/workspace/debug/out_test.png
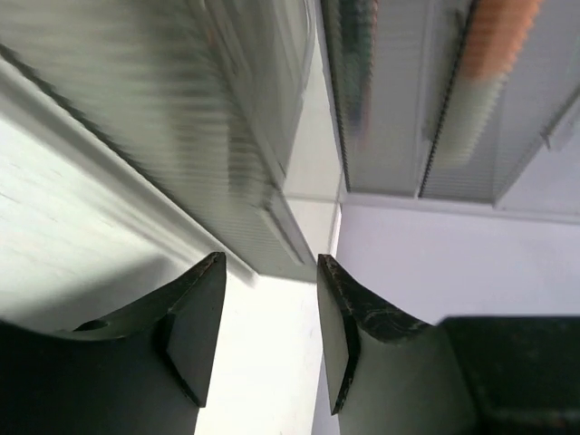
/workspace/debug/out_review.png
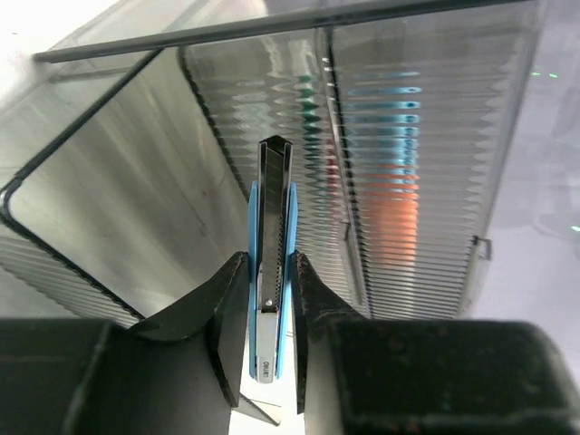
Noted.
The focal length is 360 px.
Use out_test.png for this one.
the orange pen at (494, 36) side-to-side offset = right: 0.081 meters
